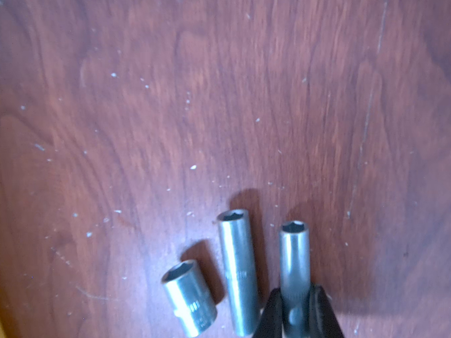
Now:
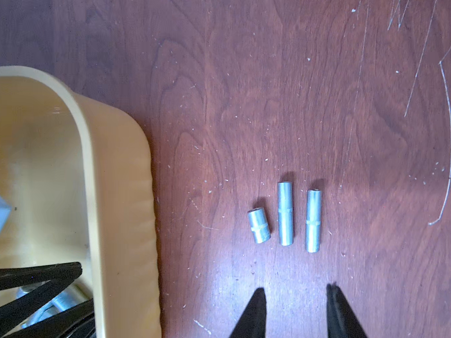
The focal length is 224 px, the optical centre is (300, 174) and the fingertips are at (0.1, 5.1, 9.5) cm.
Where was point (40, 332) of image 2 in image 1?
out of view
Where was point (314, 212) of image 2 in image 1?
[294, 274]
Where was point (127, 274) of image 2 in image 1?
out of view
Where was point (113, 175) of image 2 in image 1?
out of view
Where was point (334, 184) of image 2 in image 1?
[336, 210]
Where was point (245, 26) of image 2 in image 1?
out of view
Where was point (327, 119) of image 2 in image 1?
[318, 73]
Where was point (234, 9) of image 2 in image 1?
out of view
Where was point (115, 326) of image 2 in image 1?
out of view
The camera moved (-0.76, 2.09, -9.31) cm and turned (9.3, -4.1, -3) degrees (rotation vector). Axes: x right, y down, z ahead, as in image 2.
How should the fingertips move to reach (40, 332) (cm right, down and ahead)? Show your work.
In image 1: out of view, so can't triangulate
Depth by eye ≈ 13.5 cm
Right of the camera ≈ -15.7 cm
Down from the camera ≈ 9.0 cm
From the fingertips = (right, down, depth) - fingertips = (-15.7, 9.0, 13.5) - (0.1, 5.1, 9.5) = (-15.8, 3.9, 4.0) cm
Would closing now pinch that exact spot? no
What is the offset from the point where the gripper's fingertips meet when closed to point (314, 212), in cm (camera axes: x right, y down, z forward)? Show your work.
In image 1: (294, 274)
Lens distortion: small
Corrected for the turn = (294, 274) rotated by (-9.3, 4.1, 3) degrees = (304, 321)
Disparity in y = 321 - 212 = 109 px
Pixels from centre = 321 - 174 = 147 px
Depth = (focal length × move down - pixels from centre × move ahead) / disparity = (224 × 2.09 - 147 × (-9.31)) / 109 = (468.16 - (-1368.57)) / 109 = 1836.73 / 109 = 16.9 cm
Right of the camera ≈ 1.0 cm
Down from the camera ≈ 2.7 cm
From the fingertips = (right, down, depth) - fingertips = (1.0, 2.7, 16.9) - (0.1, 5.1, 9.5) = (0.9, -2.4, 7.4) cm
Would closing now pinch that exact spot? no
